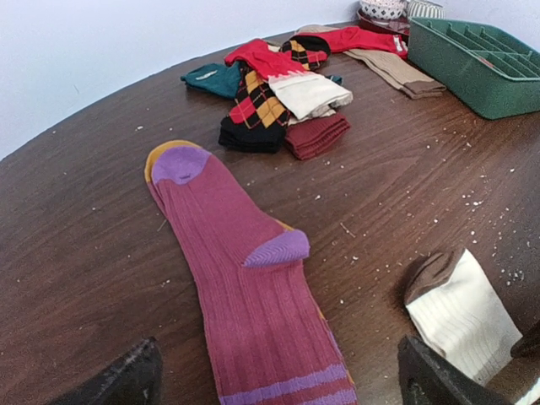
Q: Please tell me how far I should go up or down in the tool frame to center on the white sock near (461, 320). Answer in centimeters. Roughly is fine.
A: 6 centimetres down
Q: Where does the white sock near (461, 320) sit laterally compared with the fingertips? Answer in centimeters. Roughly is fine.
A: 14 centimetres right
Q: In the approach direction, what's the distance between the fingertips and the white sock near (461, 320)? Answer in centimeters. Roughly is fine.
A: 6 centimetres
